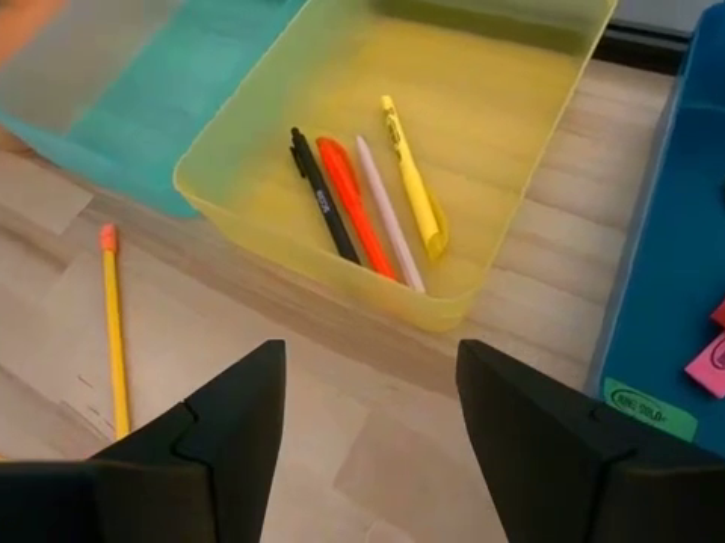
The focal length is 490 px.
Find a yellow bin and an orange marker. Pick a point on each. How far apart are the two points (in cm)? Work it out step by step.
Yellow bin: pixel (476, 61), depth ≈ 37.3 cm
Orange marker: pixel (334, 157), depth ≈ 34.3 cm
Gap across the image ≈ 13.6 cm
Depth gap = 37.3 - 34.3 = 3.0 cm
Straight-line distance = sqrt(gap across the image^2 + depth gap^2) = sqrt(13.6^2 + 3.0^2) = 13.9 cm
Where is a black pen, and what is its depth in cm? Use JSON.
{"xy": [301, 151], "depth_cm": 35.1}
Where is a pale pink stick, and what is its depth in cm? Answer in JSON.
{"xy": [391, 225], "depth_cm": 31.3}
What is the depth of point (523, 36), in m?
0.366
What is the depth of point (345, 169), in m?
0.338
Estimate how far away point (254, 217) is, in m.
0.344
